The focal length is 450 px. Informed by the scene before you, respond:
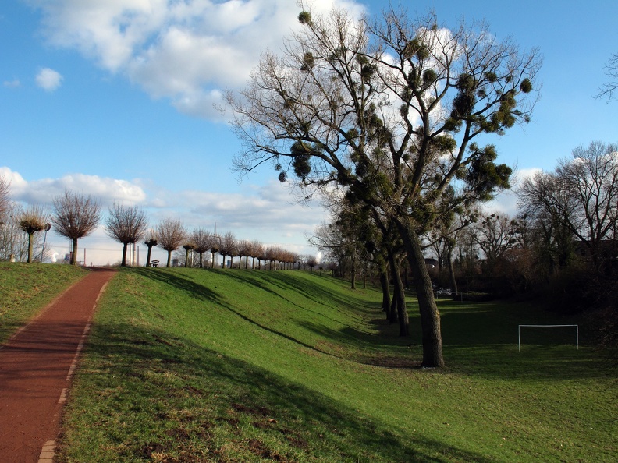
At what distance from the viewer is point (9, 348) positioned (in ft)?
31.6

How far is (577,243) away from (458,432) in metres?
40.5

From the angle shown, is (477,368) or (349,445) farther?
(477,368)

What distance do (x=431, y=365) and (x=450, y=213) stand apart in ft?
25.5

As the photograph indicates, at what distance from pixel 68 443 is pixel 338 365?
37.4 ft

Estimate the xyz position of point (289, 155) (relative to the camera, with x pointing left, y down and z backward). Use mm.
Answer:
(791, -3024, -17797)

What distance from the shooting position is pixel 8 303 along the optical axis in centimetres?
1380

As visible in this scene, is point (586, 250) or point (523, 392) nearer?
point (523, 392)

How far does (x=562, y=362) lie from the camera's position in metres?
18.2

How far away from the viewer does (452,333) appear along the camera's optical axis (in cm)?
2798

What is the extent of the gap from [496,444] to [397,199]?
998 cm

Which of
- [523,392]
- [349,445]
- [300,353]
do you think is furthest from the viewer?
[300,353]

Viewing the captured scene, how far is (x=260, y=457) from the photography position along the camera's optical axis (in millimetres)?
5746

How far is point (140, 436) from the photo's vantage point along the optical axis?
5688 mm

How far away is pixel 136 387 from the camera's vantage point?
24.5ft

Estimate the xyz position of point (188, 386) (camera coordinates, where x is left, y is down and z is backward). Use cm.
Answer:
(213, 273, -790)

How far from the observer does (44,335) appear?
425 inches

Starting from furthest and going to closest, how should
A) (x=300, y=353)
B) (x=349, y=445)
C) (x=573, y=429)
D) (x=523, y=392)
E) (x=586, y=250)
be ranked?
(x=586, y=250) > (x=300, y=353) > (x=523, y=392) > (x=573, y=429) > (x=349, y=445)

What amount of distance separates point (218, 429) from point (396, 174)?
587 inches

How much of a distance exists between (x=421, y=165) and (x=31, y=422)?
1519 cm

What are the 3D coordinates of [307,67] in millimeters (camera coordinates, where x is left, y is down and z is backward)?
(46, -6517, -17766)

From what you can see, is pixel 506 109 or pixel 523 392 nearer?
pixel 523 392

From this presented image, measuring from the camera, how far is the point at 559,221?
137 feet
